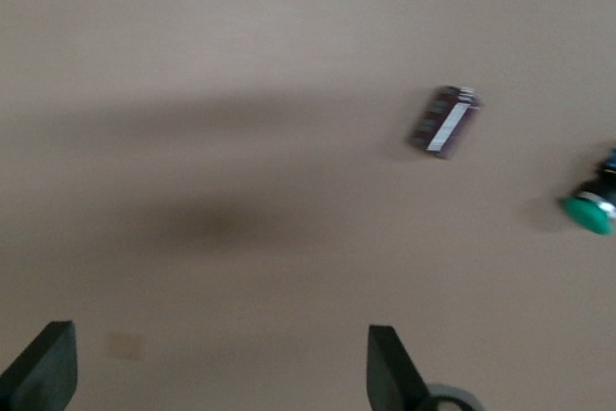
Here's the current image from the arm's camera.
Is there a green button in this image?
yep
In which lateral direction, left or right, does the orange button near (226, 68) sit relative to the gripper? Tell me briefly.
I can't answer that: there isn't an orange button in the photo.
